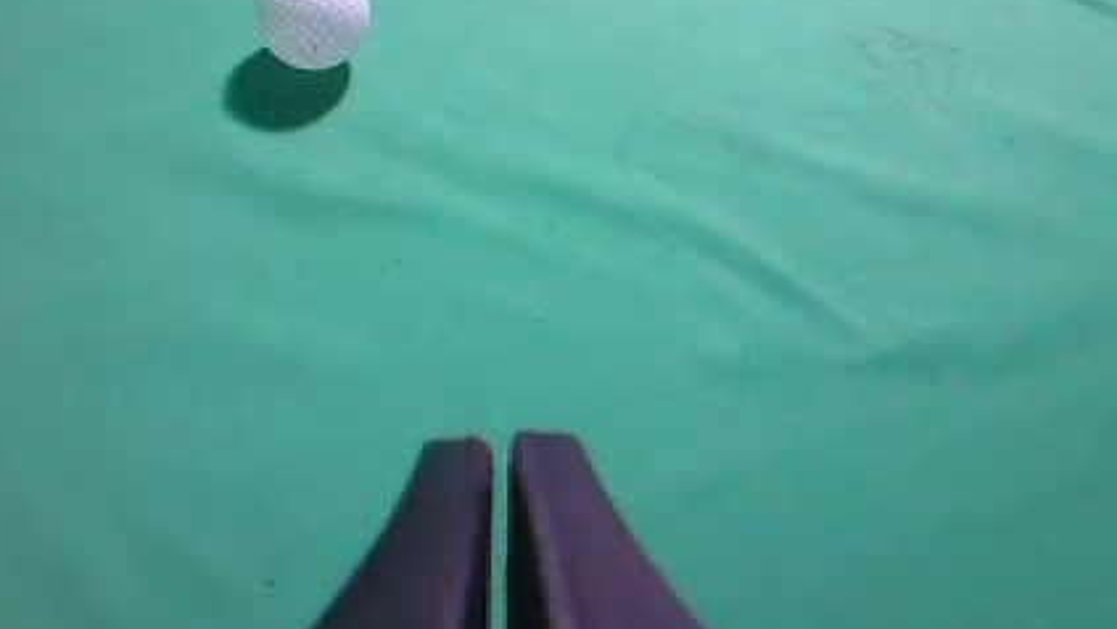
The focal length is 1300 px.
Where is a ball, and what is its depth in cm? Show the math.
Location: (312, 1)
Endpoints: (260, 13), (368, 13)
Size in pixels = 368 − 260 = 108 px
True size ≈ 3.7 cm
Depth = focal length × true size ÷ size in pixels = 1300 × 3.7 ÷ 108 = 44.5 cm
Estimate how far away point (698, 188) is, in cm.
44.5
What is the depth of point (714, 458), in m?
0.369
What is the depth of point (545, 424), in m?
0.371
